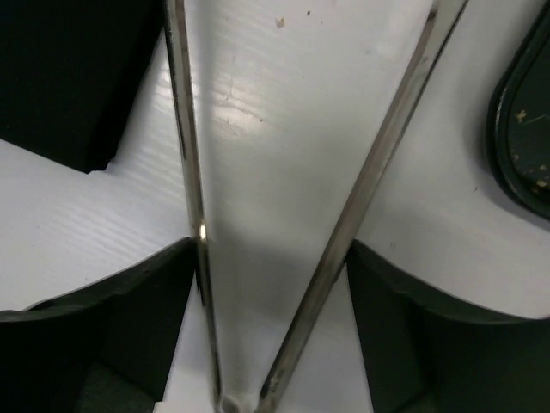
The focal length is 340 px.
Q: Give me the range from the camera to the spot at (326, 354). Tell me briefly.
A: Roughly 16.6 cm from the viewpoint.
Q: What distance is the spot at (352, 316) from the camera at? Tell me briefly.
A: Roughly 16.2 cm from the viewpoint.
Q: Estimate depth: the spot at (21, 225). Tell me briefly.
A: Around 15.0 cm.
